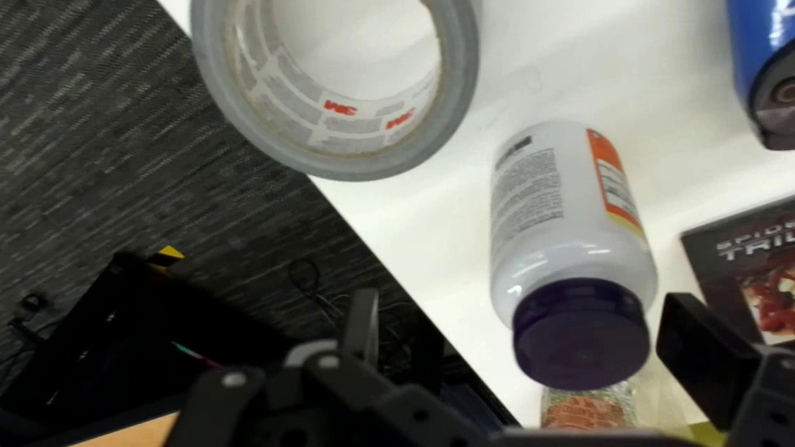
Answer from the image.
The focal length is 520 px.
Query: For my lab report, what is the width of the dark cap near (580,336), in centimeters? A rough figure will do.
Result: about 4cm
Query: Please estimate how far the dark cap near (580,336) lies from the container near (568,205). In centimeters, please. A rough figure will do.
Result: about 5cm
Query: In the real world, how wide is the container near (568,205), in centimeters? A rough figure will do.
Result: about 6cm
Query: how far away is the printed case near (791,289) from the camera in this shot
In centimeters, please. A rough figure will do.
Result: about 24cm
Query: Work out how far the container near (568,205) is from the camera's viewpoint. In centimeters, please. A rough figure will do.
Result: about 19cm
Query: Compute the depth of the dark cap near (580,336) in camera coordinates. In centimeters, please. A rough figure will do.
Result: about 17cm
